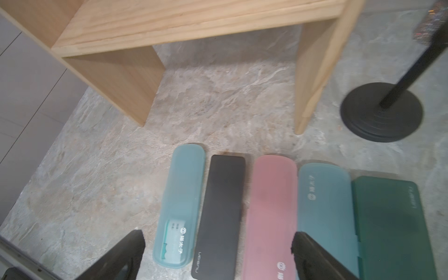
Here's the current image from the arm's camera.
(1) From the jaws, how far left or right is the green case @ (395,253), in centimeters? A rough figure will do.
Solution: Maybe 23cm right.
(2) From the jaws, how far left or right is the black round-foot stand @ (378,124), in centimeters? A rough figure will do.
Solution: Maybe 27cm right.
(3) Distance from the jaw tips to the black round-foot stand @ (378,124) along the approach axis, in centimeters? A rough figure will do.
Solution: Roughly 20cm ahead of the tips.
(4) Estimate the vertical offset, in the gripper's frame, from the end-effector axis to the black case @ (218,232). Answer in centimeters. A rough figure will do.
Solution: Move 15cm down.
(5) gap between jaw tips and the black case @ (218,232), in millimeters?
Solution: Looks like 195mm.
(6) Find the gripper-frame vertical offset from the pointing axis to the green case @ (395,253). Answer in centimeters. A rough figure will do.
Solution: The gripper should go 12cm down.
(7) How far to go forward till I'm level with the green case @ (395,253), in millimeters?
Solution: The green case @ (395,253) is 65mm ahead.
